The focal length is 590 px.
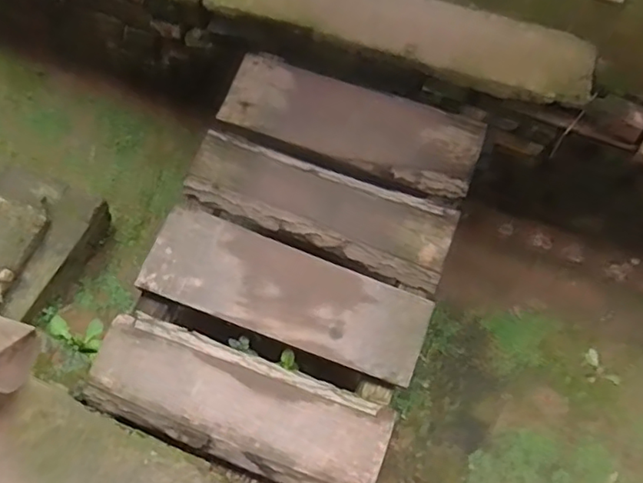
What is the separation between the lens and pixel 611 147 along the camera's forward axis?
5.853 ft

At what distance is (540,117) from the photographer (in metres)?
1.743

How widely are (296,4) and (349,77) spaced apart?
274mm

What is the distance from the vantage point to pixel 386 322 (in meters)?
1.471

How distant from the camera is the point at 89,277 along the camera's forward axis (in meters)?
1.752

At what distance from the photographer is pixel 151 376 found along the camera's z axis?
4.548ft

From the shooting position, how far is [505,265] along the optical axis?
2003mm

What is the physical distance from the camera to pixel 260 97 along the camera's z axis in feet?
5.668

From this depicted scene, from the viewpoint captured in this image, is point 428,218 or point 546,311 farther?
point 546,311

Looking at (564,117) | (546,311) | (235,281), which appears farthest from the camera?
(546,311)

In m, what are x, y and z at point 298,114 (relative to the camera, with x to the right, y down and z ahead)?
(-0.069, -0.369, 1.724)

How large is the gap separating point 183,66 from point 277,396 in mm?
1177

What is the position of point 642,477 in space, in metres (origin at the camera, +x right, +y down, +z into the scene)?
(0.900, 0.662, 1.668)

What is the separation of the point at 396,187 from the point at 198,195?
0.542 metres

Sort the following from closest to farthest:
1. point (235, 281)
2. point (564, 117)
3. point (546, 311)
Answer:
1. point (235, 281)
2. point (564, 117)
3. point (546, 311)

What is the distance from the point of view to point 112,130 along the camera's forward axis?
2096 mm

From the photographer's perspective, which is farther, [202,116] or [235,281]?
[202,116]

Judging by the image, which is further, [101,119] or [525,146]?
[101,119]

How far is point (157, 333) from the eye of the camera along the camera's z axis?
144.9 cm

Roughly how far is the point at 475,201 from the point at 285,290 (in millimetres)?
845

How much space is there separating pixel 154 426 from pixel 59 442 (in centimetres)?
21.3

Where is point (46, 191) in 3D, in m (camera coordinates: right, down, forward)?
(-0.811, -0.148, 1.702)

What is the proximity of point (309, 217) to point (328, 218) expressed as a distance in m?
0.051
